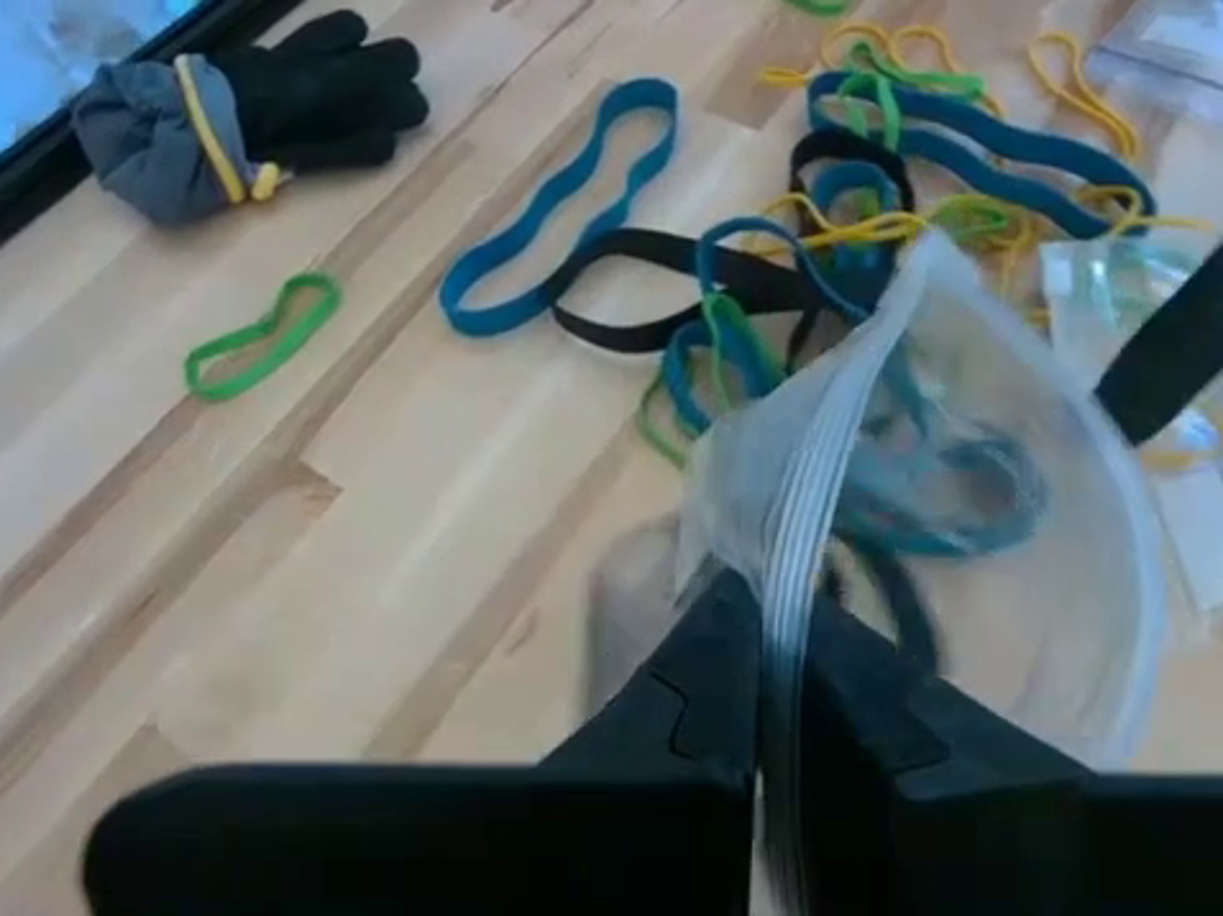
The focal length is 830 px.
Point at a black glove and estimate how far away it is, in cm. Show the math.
Position in the image: (328, 98)
Edges: (240, 128), (419, 66)
Apparent size = √((419 − 240)² + (128 − 66)²) = 189 px
True size ≈ 8.8 cm
Distance from the camera = focal length × true size ÷ apparent size = 830 × 8.8 ÷ 189 = 38.6 cm
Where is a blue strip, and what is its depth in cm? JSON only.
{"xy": [640, 93], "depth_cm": 40.2}
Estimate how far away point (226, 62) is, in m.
0.378
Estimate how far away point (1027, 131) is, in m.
0.366
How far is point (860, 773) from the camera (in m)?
0.062
